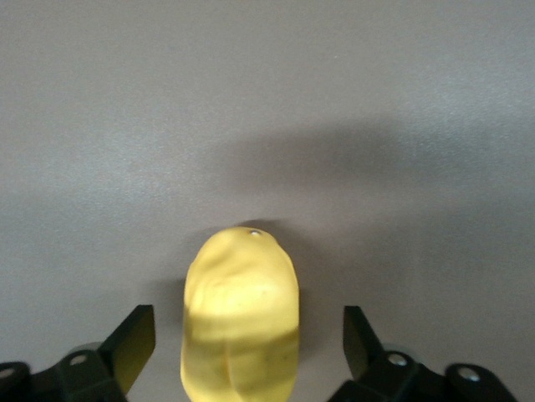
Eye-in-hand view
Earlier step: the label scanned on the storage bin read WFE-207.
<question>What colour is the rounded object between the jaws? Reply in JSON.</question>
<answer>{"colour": "yellow"}</answer>
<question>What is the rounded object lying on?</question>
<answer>A plain grey surface</answer>
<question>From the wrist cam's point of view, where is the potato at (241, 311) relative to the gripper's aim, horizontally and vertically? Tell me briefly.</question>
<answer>Needs 1 millimetre to the left and 22 millimetres up to point at the potato at (241, 311).</answer>
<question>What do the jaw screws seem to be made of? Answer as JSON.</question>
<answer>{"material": "metal"}</answer>
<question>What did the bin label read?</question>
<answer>The bin label read WFE-207.</answer>
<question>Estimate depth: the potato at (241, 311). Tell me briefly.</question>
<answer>Approximately 130 millimetres.</answer>
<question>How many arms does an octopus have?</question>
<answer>An octopus has eight arms.</answer>
